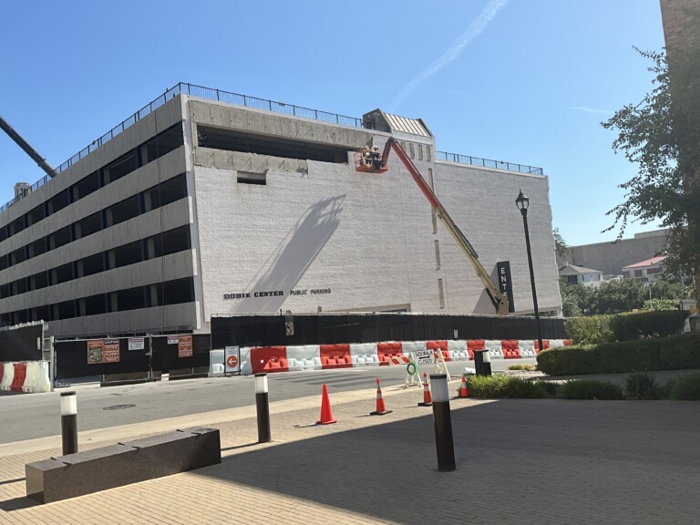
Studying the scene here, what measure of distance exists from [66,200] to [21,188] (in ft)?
61.8

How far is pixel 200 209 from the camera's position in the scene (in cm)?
3541

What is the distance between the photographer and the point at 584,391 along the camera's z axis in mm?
11523

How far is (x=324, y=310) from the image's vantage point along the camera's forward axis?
4069 cm

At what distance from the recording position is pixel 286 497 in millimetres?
5828

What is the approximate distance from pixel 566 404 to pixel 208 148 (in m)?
30.9

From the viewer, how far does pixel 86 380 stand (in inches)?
1008

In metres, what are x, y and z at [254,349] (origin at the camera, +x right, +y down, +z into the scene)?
(-3.94, 3.60, 25.45)

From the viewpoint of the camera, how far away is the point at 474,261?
4734 centimetres

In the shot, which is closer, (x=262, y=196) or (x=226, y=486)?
(x=226, y=486)

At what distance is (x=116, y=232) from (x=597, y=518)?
41913mm

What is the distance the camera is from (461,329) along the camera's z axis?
36375 mm

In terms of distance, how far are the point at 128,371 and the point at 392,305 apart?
24.5 meters

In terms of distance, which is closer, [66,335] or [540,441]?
[540,441]

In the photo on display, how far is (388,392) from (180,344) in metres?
13.4

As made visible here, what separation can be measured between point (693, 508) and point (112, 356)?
74.6 feet

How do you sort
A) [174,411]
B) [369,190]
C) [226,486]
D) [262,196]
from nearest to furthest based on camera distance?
[226,486] < [174,411] < [262,196] < [369,190]

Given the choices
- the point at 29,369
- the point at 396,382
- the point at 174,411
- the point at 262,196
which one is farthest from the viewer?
the point at 262,196

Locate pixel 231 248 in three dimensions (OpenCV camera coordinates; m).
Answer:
(-6.99, -0.84, 36.44)

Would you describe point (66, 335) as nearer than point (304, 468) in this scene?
No

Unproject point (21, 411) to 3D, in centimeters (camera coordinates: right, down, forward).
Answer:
(-823, 373, 1540)

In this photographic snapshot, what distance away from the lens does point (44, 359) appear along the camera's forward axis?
22.0 meters

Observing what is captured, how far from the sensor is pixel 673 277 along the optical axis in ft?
42.3
